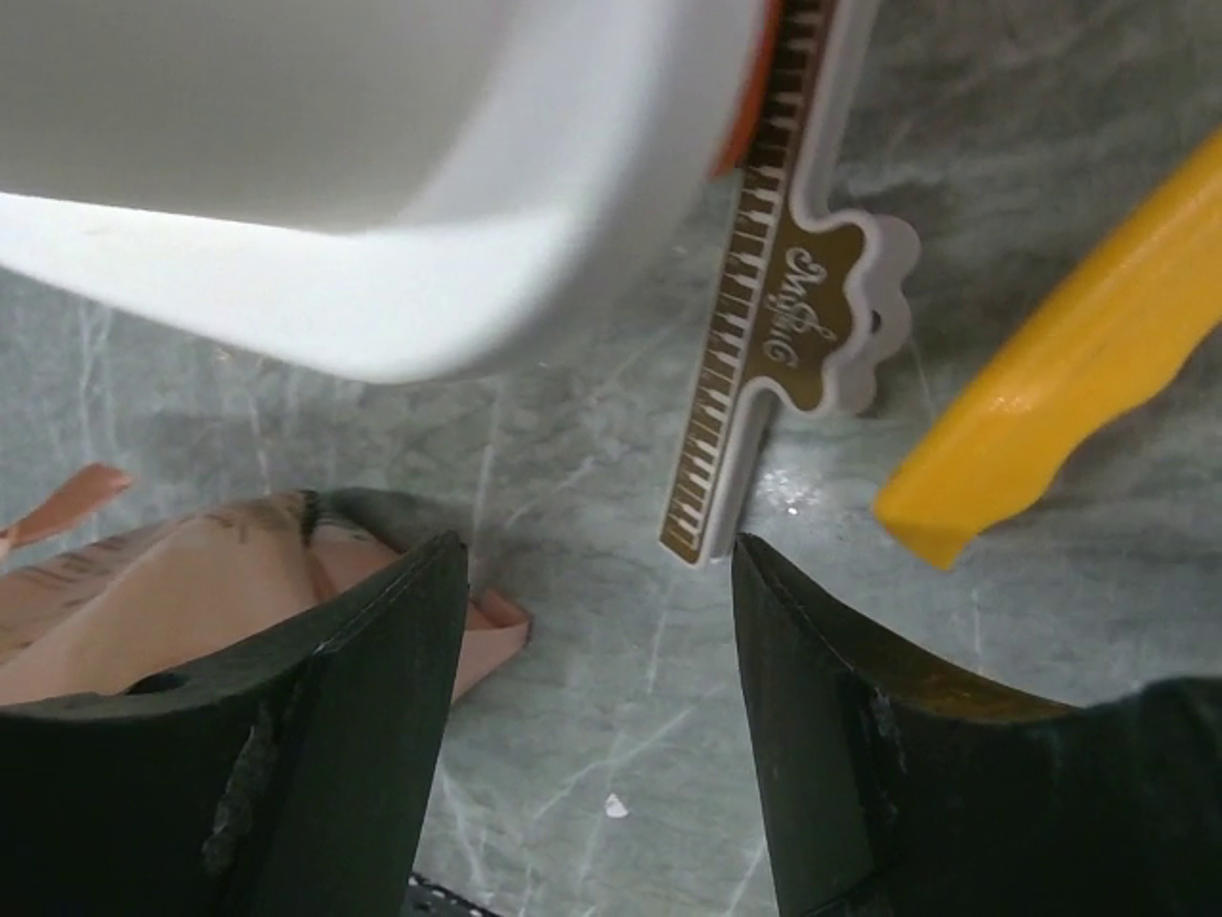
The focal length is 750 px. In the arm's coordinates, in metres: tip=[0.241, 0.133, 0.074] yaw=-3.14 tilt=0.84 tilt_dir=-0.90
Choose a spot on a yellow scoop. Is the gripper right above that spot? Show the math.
Yellow scoop: at (1117, 329)
Where the gripper would land: (727, 483)
Gap right in the picture: about 0.080 m
Gap up in the picture: about 0.045 m
Picture right, in the arm's axes = (cos(yaw), sin(yaw)) = (cos(-3.14), sin(-3.14)) = (-1.000, -0.002)
Picture up, in the arm's axes = (-sin(yaw), cos(yaw)) = (0.002, -1.000)
Move = gap right * picture right + gap up * picture up = 0.080 * (-1.000, -0.002) + 0.045 * (0.002, -1.000) = (-0.080, -0.045) m
New position = tip + move = (0.241, 0.133) + (-0.080, -0.045) = (0.161, 0.088) m
Distance to move = sqrt((-0.080)^2 + (-0.045)^2) = 0.092 m
Lined up (within 0.02 m)? 0.092 >= 0.02, so no
